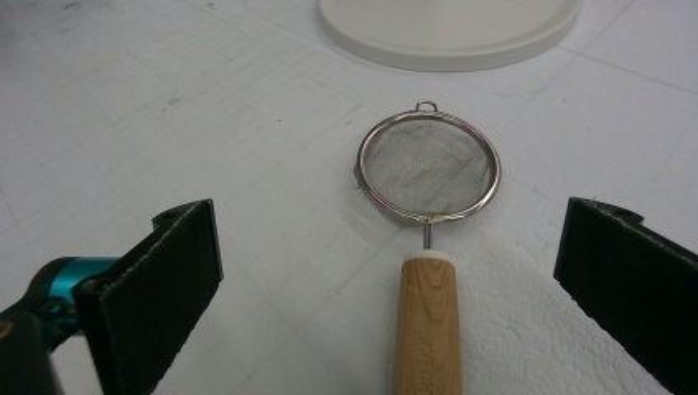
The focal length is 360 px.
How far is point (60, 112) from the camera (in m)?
0.255
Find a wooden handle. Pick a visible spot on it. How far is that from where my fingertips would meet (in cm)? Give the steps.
Where the fingertips would meet: at (376, 218), depth ≈ 11.2 cm
Wooden handle: at (427, 341), depth ≈ 12.4 cm
Forward = object depth − fingertip depth = 12.4 − 11.2 = 1.2 cm
Right of the fingertips ≈ 1.8 cm
Down from the fingertips ≈ 4.4 cm
Total distance = √(forward² + right² + down²) = √(1.2² + 1.8² + 4.4²) = 4.9 cm
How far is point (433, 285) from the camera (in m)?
0.135
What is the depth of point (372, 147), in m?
0.196
